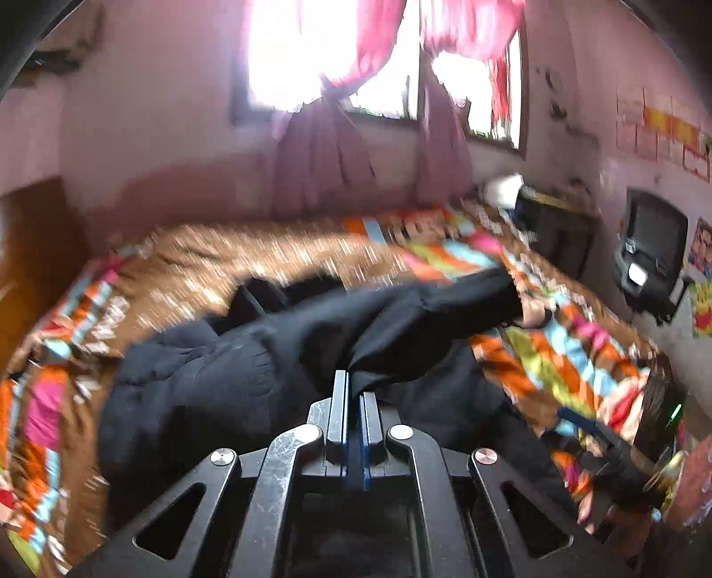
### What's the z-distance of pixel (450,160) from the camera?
around 119 cm

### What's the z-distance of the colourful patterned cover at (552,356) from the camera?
around 53 cm

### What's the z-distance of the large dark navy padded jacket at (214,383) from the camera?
around 13 cm

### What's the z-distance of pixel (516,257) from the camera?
around 96 cm

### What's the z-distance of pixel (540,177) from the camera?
around 153 cm

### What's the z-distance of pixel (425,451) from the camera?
around 7 cm

